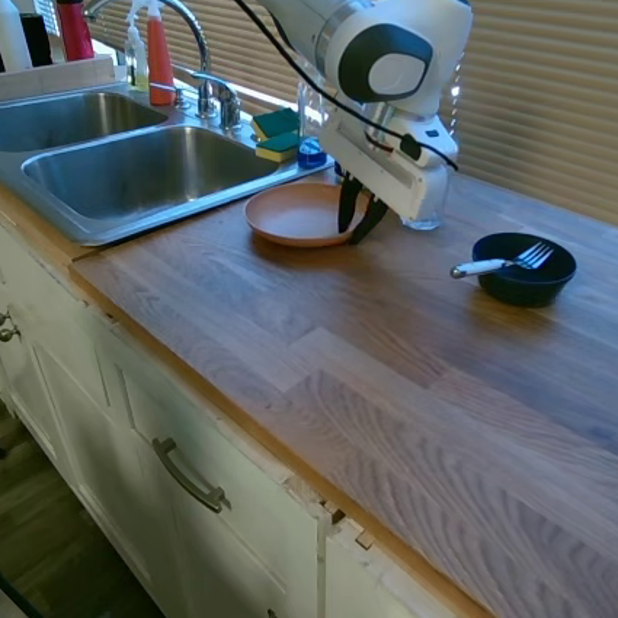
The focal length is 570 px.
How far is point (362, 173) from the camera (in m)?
0.744
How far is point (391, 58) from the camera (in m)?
0.563
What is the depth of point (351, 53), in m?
0.554
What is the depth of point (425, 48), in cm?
57.9
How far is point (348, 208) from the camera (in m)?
0.796
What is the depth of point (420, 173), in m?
0.662
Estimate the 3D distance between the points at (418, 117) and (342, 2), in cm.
15.3
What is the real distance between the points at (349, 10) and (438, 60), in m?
0.113
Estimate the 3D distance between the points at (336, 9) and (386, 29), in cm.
6.1
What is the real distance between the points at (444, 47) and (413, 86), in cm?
5.4
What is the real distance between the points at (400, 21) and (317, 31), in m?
0.084
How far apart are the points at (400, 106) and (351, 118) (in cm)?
10.1
